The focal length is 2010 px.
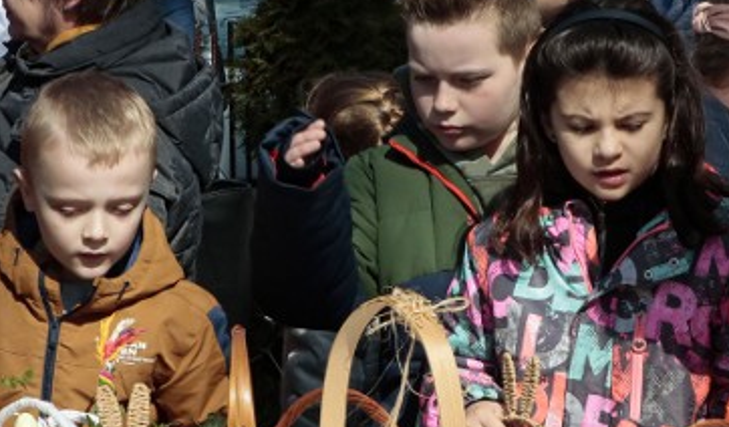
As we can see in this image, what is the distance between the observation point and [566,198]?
3435 mm

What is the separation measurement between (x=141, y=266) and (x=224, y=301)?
5.31ft

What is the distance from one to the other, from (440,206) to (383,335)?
0.30 metres

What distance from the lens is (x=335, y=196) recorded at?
363 centimetres

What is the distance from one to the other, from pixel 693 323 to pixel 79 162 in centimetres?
113

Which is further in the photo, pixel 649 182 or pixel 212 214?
pixel 212 214

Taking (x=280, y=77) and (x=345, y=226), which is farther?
(x=280, y=77)

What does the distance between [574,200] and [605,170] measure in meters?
0.11

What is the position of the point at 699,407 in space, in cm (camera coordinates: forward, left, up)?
(328, -55, -32)

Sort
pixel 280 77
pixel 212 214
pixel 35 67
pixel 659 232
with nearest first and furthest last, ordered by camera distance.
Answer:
pixel 659 232 < pixel 35 67 < pixel 212 214 < pixel 280 77

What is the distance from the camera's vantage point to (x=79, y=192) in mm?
3612

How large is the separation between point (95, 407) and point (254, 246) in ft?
2.74

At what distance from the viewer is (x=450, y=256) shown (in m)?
3.82

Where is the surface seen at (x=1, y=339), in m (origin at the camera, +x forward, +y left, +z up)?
(3.66, 0.67, -0.23)

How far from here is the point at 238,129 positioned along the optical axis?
7361 millimetres

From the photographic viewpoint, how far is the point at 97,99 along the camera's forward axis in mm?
3673

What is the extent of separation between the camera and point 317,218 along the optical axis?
3624 millimetres

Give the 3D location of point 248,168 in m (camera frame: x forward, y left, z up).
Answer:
(7.21, 0.42, 0.16)

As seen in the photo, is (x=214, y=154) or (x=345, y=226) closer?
(x=345, y=226)

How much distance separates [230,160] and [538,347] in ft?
13.1

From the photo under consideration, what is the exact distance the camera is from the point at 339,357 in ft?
8.88

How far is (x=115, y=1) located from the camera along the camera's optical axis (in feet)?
14.1

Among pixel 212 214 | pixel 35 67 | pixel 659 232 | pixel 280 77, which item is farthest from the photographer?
pixel 280 77
